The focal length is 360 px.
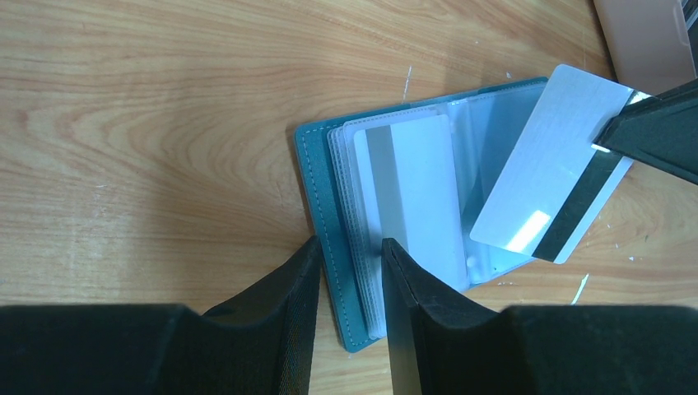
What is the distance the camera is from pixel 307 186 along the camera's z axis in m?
0.142

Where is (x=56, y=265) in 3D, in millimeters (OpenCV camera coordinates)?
(-96, 21, 112)

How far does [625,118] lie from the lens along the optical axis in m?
0.143

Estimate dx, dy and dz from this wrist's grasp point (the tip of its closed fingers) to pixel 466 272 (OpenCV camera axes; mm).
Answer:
(57, 18, 30)

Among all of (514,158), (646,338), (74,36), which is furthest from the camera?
(514,158)

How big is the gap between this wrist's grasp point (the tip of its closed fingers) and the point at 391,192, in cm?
2.8

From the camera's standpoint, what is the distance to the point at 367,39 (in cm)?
15.5

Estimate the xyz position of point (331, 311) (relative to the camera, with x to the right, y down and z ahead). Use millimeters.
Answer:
(-11, 50, 160)

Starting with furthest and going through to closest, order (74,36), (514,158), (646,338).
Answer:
(514,158)
(74,36)
(646,338)

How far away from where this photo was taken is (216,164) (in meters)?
0.132

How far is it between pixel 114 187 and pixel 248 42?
70mm

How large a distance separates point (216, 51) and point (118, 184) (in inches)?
2.28

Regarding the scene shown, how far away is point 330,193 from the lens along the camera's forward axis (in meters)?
0.145

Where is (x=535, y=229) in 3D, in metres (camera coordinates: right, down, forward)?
(0.087, 0.014, 0.171)

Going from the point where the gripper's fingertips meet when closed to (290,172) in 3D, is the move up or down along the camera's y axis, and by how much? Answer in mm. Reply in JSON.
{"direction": "up", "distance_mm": 30}

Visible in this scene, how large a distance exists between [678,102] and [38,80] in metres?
0.226

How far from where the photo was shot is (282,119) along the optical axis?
0.142 m

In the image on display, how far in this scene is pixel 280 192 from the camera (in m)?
0.144

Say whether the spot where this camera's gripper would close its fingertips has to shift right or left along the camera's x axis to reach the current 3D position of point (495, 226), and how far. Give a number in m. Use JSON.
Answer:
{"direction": "right", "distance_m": 0.068}

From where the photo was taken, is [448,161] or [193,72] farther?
[448,161]

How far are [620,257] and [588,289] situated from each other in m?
0.044

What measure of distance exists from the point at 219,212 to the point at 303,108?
0.053 meters

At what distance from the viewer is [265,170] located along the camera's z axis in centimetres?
14.0

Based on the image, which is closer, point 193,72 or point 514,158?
point 193,72

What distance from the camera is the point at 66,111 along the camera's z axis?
0.361 ft

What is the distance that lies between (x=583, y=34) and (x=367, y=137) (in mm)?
181

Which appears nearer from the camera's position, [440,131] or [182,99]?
[182,99]
